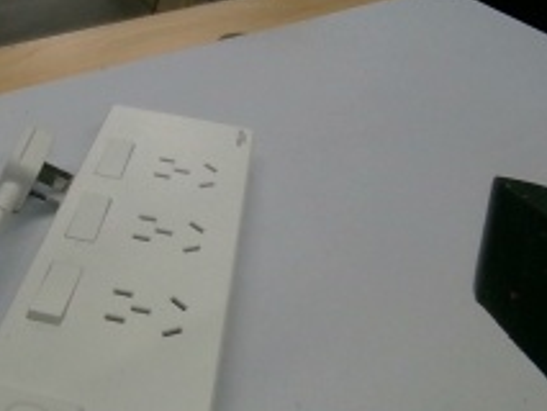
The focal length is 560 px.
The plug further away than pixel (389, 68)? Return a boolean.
False
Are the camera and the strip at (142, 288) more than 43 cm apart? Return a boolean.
False
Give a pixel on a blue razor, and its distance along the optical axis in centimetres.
I can't see the blue razor here.
